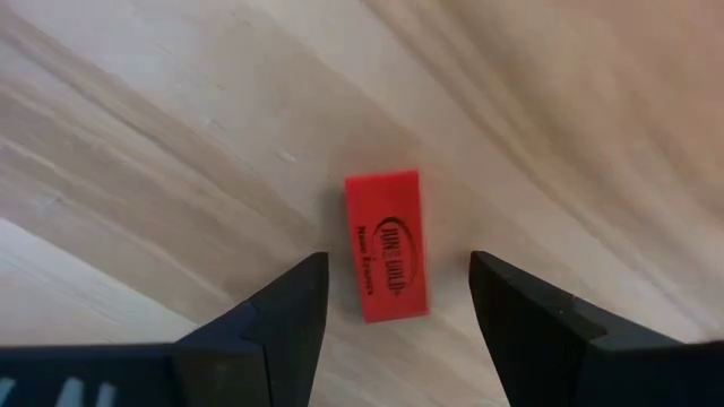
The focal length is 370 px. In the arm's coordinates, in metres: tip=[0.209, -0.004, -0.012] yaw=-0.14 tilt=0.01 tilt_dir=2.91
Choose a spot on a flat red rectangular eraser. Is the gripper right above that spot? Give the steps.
Flat red rectangular eraser: pixel (385, 245)
Going straight down, the gripper lands at: (403, 267)
Error right in the picture ≈ -0.006 m
Error up in the picture ≈ 0.010 m
Picture right, in the arm's axes = (cos(yaw), sin(yaw)) = (cos(-0.14), sin(-0.14)) = (0.990, -0.140)
Picture up, in the arm's axes = (-sin(yaw), cos(yaw)) = (0.140, 0.990)
Move = error right × picture right + error up × picture up = -0.006 × (0.990, -0.140) + 0.010 × (0.140, 0.990) = (-0.005, 0.011) m
Goal = tip + move = (0.209, -0.004) + (-0.005, 0.011) = (0.204, 0.007) m
Length of the move = √((-0.005)² + 0.011²) = 0.012 m
Lined up (within 0.02 m)? 0.012 < 0.02, so yes
